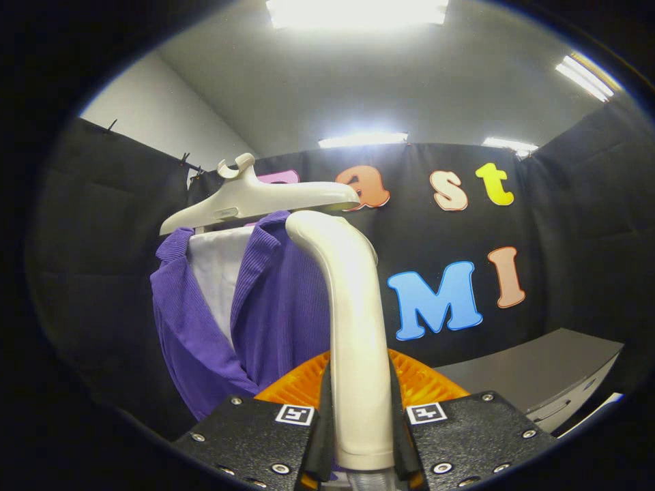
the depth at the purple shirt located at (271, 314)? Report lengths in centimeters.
The depth is 25.9 centimeters.
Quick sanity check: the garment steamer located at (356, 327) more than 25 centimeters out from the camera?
No.
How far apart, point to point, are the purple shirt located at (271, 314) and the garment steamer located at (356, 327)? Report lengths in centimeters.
Estimated: 18.2 centimeters.
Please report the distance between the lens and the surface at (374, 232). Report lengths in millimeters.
847 millimeters from the camera.
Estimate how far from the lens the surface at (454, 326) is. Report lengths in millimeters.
700 millimeters or so.
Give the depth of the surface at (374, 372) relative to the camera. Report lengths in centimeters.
It's roughly 8.7 centimeters from the lens.
